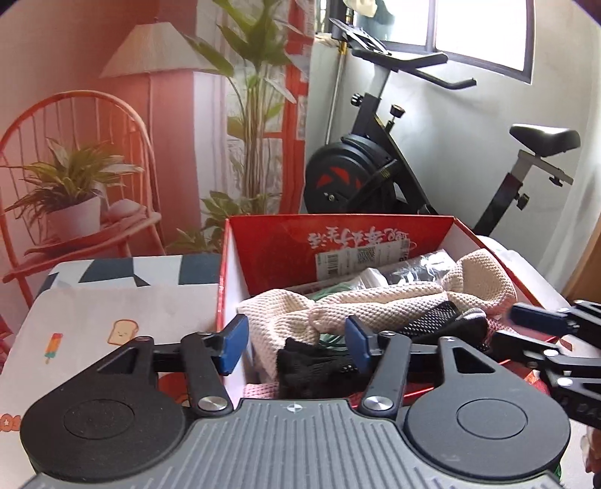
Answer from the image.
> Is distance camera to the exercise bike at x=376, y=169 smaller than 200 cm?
yes
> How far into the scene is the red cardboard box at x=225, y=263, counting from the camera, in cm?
24.2 cm, roughly.
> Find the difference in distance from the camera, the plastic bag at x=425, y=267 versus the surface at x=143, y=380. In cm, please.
That's about 24.5 cm.
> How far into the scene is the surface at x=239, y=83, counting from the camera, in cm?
Its depth is about 62.9 cm.
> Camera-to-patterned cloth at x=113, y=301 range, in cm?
Somewhere near 35.4 cm.
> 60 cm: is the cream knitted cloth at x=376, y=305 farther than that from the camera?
no
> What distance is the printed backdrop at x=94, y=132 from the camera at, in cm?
It's roughly 44.8 cm from the lens.
